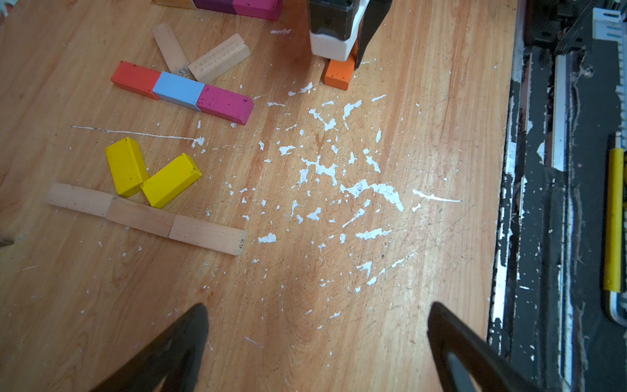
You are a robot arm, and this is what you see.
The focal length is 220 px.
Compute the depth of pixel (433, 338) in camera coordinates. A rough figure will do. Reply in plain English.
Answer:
Along the camera's viewing axis, pixel (433, 338) is 9 centimetres out.
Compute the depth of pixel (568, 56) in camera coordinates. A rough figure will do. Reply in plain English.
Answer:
Along the camera's viewing axis, pixel (568, 56) is 27 centimetres out.
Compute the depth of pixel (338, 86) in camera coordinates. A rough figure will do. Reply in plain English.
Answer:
Along the camera's viewing axis, pixel (338, 86) is 27 centimetres out.
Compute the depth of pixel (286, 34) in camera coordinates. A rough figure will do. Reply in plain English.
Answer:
Along the camera's viewing axis, pixel (286, 34) is 29 centimetres out.
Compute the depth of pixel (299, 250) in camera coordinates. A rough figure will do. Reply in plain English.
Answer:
Along the camera's viewing axis, pixel (299, 250) is 23 centimetres out.
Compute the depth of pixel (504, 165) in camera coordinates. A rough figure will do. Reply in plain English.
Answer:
Along the camera's viewing axis, pixel (504, 165) is 24 centimetres out.
